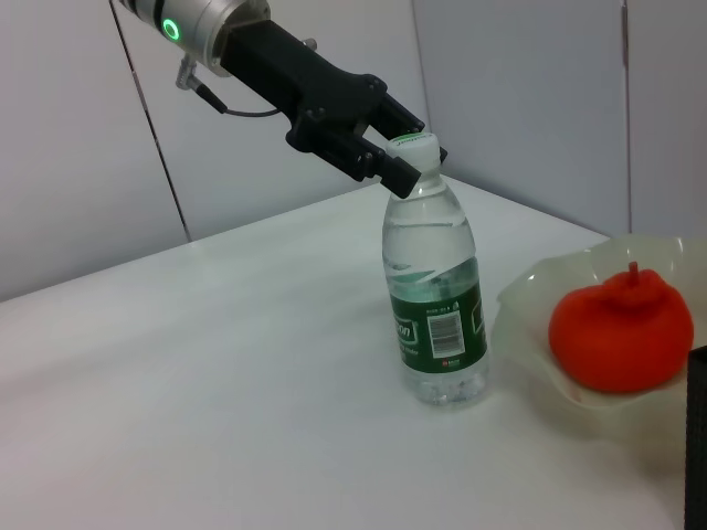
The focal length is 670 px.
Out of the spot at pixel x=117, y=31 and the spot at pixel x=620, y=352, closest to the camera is the spot at pixel x=620, y=352.
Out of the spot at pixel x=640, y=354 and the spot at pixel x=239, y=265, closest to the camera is the spot at pixel x=640, y=354.
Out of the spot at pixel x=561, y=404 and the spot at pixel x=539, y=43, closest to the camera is the spot at pixel x=561, y=404.
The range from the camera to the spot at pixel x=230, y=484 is 43.0 centimetres.
